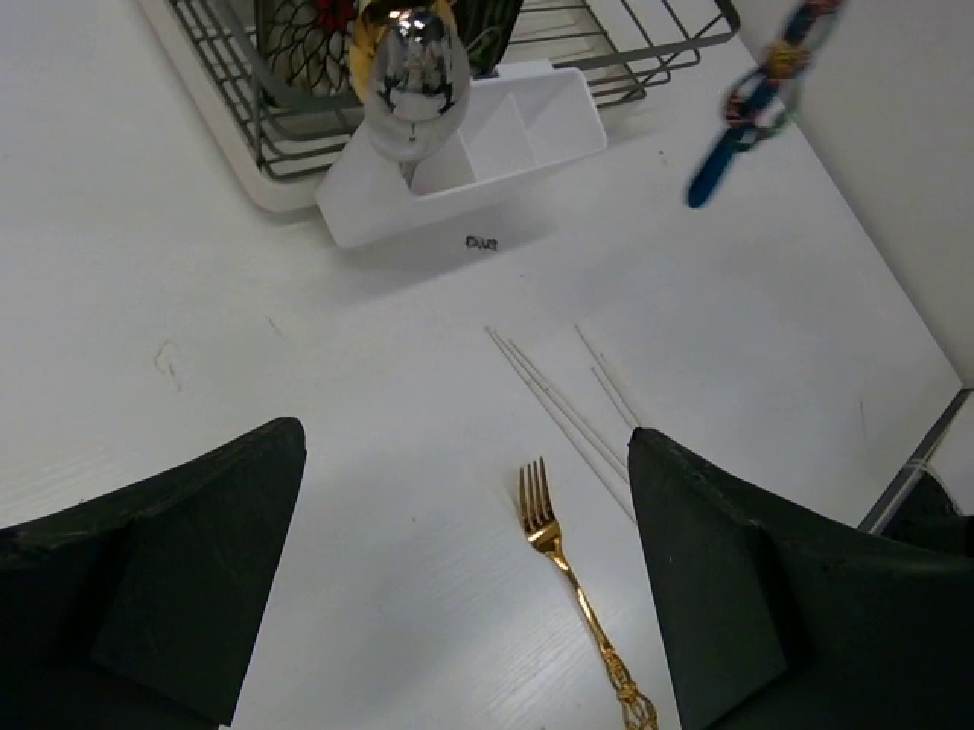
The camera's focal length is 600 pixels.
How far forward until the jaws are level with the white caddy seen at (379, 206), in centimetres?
17.8

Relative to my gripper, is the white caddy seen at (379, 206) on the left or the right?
left

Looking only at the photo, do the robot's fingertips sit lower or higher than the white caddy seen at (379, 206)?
lower

